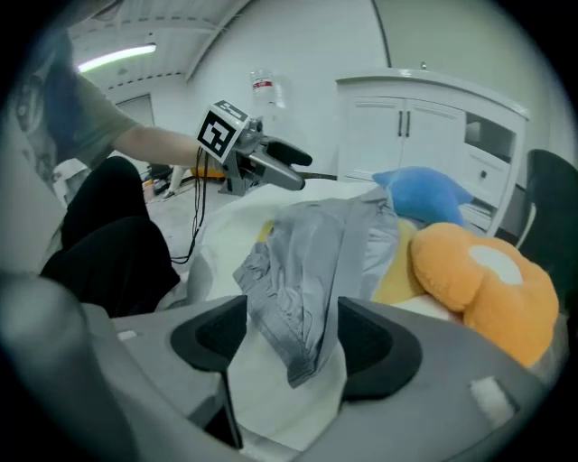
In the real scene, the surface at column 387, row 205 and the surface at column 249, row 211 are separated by 39 cm, point to point.
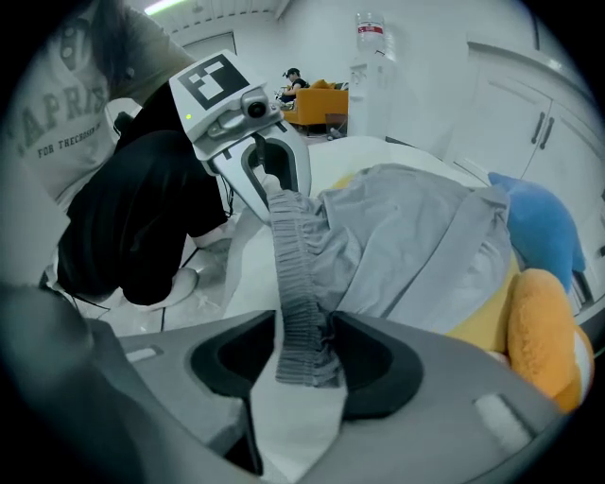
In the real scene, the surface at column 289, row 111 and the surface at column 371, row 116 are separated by 100 cm, point to point.
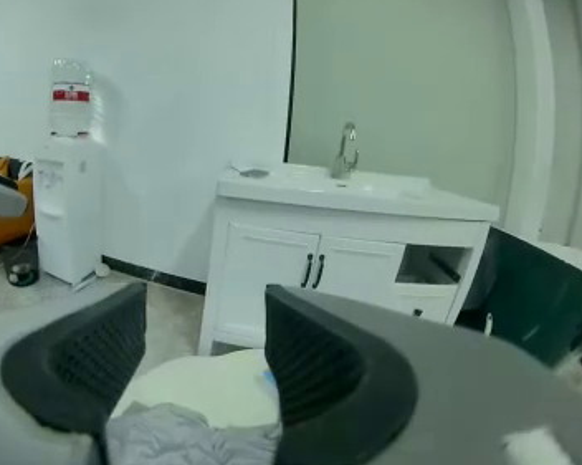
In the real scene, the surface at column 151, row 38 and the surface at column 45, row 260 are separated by 144 cm, point to point.
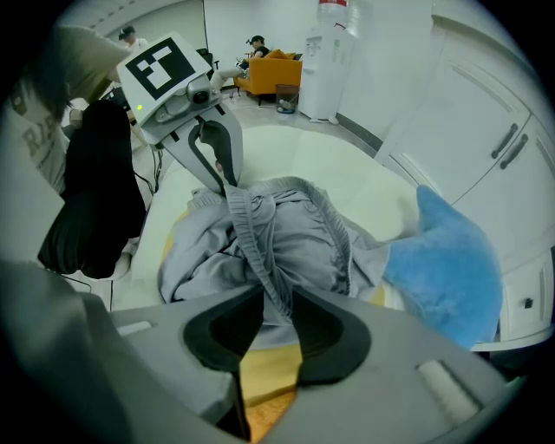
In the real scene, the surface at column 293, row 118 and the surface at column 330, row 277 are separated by 135 cm, point to point.
